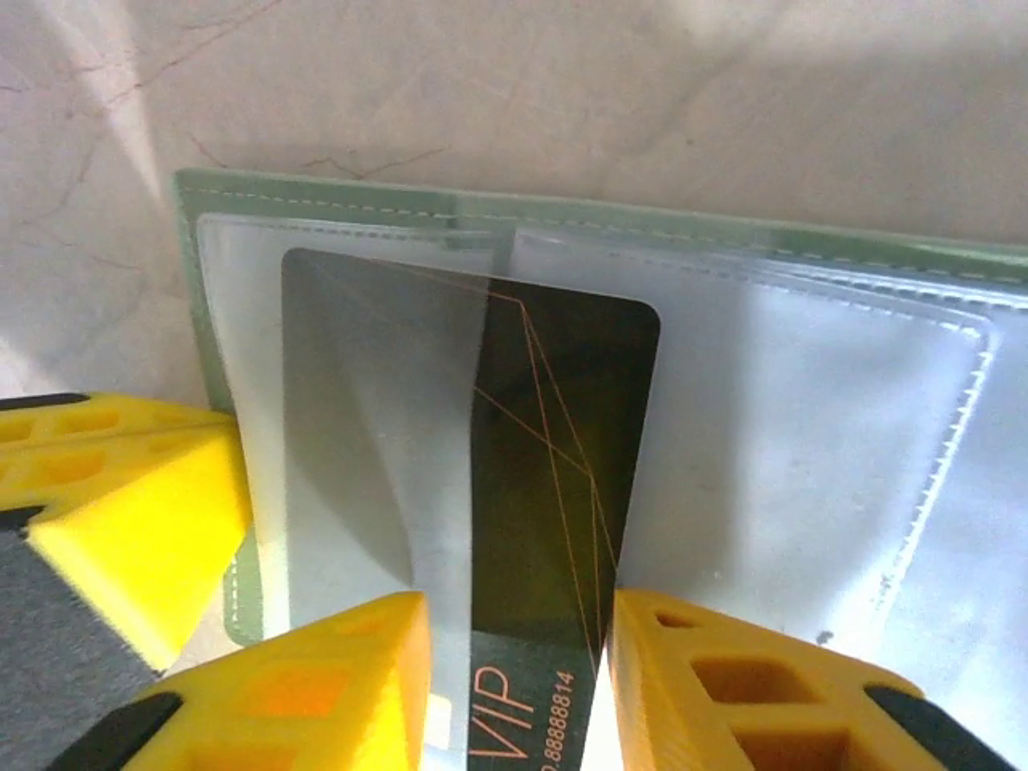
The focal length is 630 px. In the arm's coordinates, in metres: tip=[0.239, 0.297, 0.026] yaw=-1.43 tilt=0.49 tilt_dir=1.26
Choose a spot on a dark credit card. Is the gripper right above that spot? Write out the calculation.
Dark credit card: at (553, 468)
Going straight down, the gripper lands at: (537, 599)
Error right in the image ~ 0.003 m
Error up in the image ~ 0.023 m
Image right, in the arm's axes = (cos(yaw), sin(yaw)) = (cos(-1.43), sin(-1.43)) = (0.140, -0.990)
Image up, in the arm's axes = (-sin(yaw), cos(yaw)) = (0.990, 0.140)
Move = error right * image right + error up * image up = 0.003 * (0.140, -0.990) + 0.023 * (0.990, 0.140) = (0.023, 0.000) m
Target = tip + move = (0.239, 0.297) + (0.023, 0.000) = (0.262, 0.297) m
Length of the move = sqrt(0.023**2 + 0.000**2) = 0.023 m
Lined up (within 0.02 m)? 0.023 >= 0.02, so no
